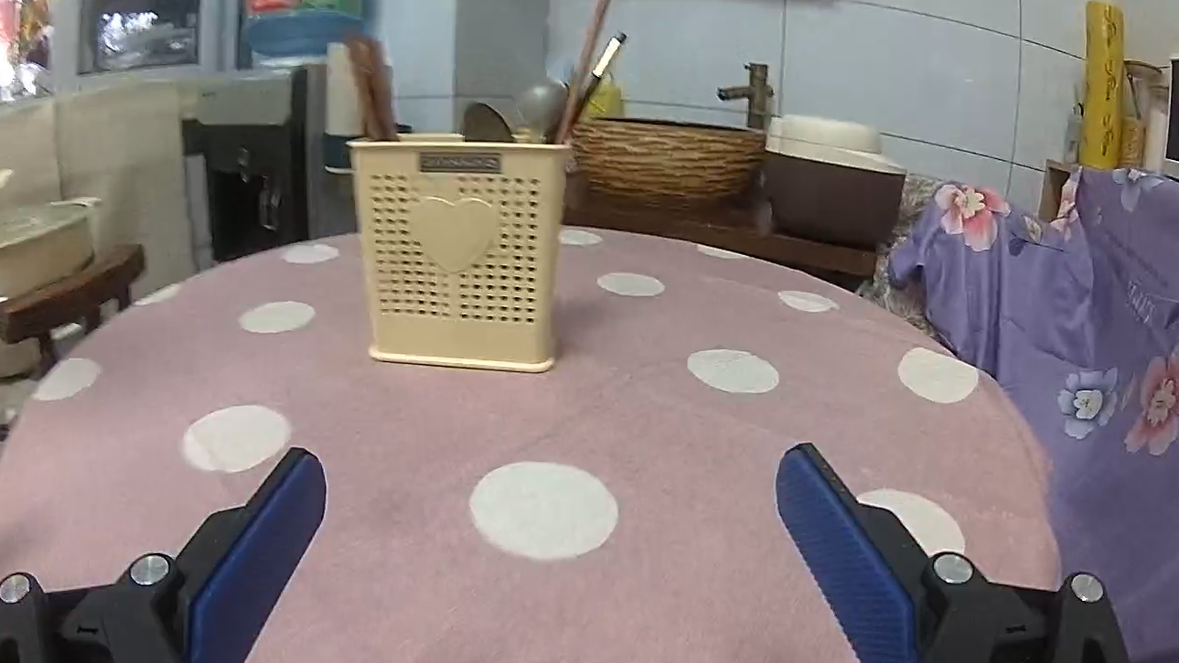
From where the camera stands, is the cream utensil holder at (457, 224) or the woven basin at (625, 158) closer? the cream utensil holder
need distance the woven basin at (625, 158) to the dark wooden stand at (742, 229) 23.3 centimetres
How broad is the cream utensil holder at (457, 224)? 13.1 centimetres
